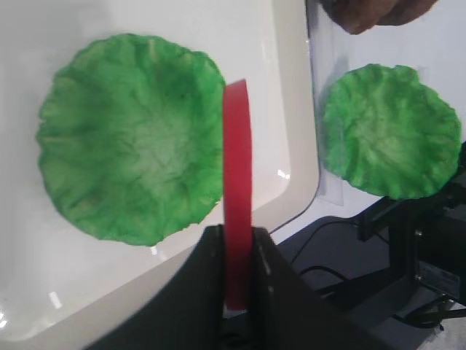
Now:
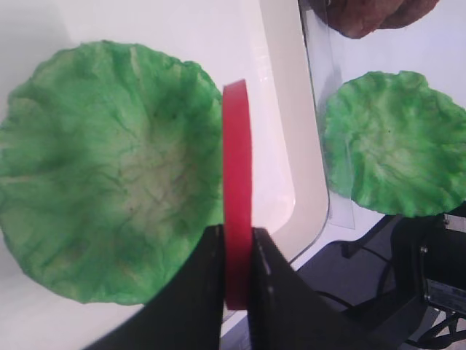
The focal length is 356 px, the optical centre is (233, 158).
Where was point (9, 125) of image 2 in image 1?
[52, 98]
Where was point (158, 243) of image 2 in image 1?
[162, 199]
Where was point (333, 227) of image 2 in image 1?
[325, 203]
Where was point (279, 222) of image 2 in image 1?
[273, 194]
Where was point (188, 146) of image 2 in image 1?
[192, 122]
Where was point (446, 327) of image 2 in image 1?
[435, 307]
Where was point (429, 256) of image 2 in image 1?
[425, 240]
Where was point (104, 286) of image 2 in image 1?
[116, 228]
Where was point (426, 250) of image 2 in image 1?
[420, 233]
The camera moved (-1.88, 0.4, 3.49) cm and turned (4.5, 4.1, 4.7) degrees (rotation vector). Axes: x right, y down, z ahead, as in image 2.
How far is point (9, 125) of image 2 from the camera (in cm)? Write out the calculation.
Same point in image 1: (52, 98)
Lens distortion: small
Without the rotation = (52, 98) rotated by (-4.5, -4.1, -4.7) degrees = (17, 141)
Disparity in y = 141 - 125 = 16 px
Pixels from centre = 141 - 158 = -17 px
Depth = (focal length * move down - pixels from centre * move ahead) / disparity = (356 * 0.4 - (-17) * 3.49) / 16 = (142.4 - (-59.33)) / 16 = 201.73 / 16 = 12.6 cm
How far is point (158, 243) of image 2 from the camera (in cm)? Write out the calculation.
Same point in image 1: (162, 199)
Lens distortion: small
Without the rotation = (162, 199) rotated by (-4.5, -4.1, -4.7) degrees = (139, 236)
Disparity in x = 139 - 158 = -19 px
Pixels from centre = 139 - 233 = -94 px
Depth = (focal length * move right - pixels from centre * move ahead) / disparity = (356 * (-1.88) - (-94) * 3.49) / (-19) = (-669.28 - (-328.06)) / (-19) = -341.22 / (-19) = 18.0 cm
